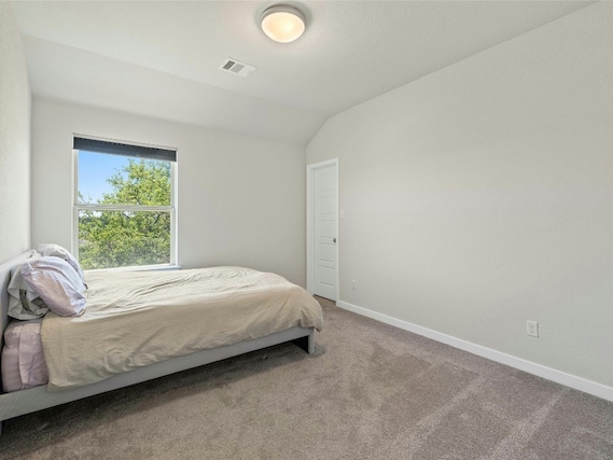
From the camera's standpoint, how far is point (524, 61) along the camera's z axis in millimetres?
2318

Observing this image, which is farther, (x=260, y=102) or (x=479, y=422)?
(x=260, y=102)

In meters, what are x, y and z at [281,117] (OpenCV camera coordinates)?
(-0.34, -1.50, 3.91)

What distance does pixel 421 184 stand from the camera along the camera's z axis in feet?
9.98

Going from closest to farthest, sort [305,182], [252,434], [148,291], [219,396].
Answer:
[252,434] < [219,396] < [148,291] < [305,182]

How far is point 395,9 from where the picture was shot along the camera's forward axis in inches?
79.3

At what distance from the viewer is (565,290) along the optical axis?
2.15 metres

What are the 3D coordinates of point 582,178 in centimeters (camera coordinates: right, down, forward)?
(192, -36, 207)

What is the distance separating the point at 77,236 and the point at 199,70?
7.05 feet

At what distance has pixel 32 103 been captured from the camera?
2.78m

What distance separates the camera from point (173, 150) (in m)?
3.59

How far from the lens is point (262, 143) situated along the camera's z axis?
4246 mm

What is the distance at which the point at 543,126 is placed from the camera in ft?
7.33

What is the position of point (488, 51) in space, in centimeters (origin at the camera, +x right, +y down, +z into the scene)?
(155, -152, 251)

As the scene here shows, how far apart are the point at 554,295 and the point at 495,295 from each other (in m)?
0.40

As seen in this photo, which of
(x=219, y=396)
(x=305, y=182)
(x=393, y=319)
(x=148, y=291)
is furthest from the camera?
(x=305, y=182)

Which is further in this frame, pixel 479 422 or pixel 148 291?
pixel 148 291

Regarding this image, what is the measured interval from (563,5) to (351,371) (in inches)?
117

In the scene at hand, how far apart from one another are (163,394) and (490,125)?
327cm

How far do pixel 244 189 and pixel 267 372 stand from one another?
257 cm

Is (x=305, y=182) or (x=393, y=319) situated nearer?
(x=393, y=319)

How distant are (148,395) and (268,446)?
0.96 metres

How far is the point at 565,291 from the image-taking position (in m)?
2.15
